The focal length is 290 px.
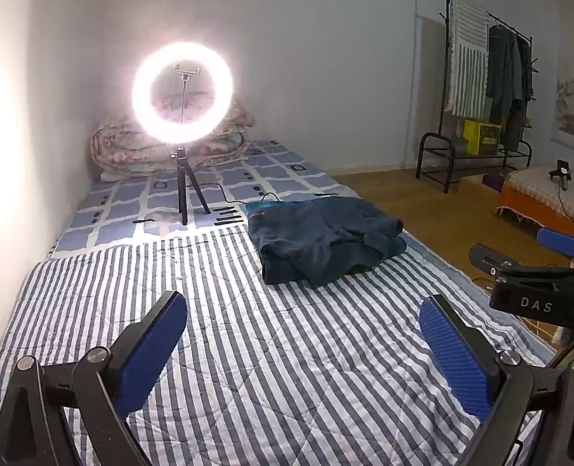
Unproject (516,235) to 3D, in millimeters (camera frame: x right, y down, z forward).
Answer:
(1323, 39, 1277)

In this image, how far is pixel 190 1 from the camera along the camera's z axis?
3.622 feet

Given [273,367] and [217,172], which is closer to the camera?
[273,367]

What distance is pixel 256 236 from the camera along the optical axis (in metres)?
0.614

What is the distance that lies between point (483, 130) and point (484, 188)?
607mm

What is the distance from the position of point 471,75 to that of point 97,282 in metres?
2.402

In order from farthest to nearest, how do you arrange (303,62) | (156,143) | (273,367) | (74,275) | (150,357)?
(303,62)
(156,143)
(74,275)
(273,367)
(150,357)

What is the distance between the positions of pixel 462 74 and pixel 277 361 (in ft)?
7.034

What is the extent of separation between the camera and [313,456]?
251 mm

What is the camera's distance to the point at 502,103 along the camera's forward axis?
170.8 centimetres

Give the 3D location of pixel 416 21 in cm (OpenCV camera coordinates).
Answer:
(97.9, -160.6, 158.8)

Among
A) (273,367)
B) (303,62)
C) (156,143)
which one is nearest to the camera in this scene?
(273,367)

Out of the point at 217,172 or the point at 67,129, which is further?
the point at 217,172

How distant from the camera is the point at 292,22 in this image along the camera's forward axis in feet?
4.468

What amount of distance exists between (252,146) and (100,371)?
1.483 metres

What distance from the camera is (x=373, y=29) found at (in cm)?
153.8

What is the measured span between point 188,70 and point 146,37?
35.78 inches

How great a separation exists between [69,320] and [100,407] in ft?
1.716

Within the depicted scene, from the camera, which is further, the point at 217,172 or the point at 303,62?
the point at 303,62

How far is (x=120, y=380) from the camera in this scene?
6.8 cm

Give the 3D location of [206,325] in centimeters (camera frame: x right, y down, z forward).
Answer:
(-13.5, 15.6, 45.2)

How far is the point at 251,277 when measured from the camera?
55.8 cm

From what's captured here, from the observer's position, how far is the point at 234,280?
1.813 feet
